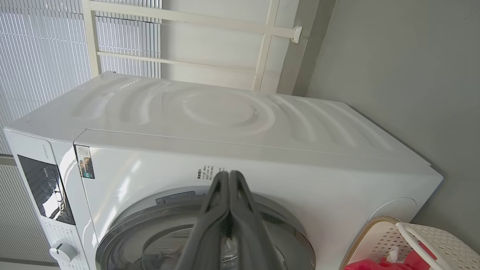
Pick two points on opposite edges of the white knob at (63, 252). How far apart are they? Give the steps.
Physical size ≈ 5.7 cm
Edges: (52, 245), (73, 258)
Size in the image = sqrt((73 - 52)^2 + (258 - 245)^2) = 25 px
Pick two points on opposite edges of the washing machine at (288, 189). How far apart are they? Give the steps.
Physical size ≈ 79.1 cm
Edges: (26, 189), (434, 189)
Size in the image = 434 - 26 = 408 px
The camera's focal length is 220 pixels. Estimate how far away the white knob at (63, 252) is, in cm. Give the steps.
Distance from the camera = focal length * physical size / size in the image = 220 * 5.7 / 25 = 50.2 cm
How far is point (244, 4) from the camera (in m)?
1.045
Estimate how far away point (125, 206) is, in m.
0.448
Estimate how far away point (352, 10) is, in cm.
81.4
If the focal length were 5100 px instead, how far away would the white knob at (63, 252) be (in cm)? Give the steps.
Distance from the camera = focal length * physical size / size in the image = 5100 * 5.7 / 25 = 1162.8 cm
